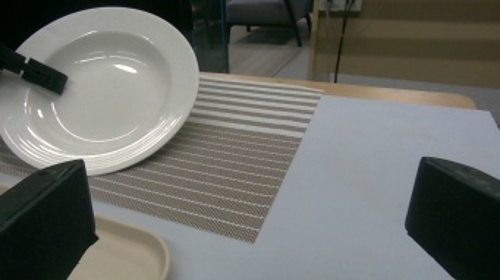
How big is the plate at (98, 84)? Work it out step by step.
Actual size ~ 21.0 cm
Edge pixels: (3, 138), (188, 45)
Apparent size = sqrt((188 - 3)**2 + (138 - 45)**2) = 207 px
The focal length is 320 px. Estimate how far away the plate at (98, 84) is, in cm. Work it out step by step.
Distance = focal length * actual size / apparent size = 320 * 21.0 / 207 = 32.5 cm
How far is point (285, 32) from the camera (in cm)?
366.7
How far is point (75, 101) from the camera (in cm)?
34.8
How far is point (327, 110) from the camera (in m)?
0.380
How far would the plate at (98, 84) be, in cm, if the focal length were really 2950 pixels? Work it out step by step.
Distance = focal length * actual size / apparent size = 2950 * 21.0 / 207 = 299.3 cm
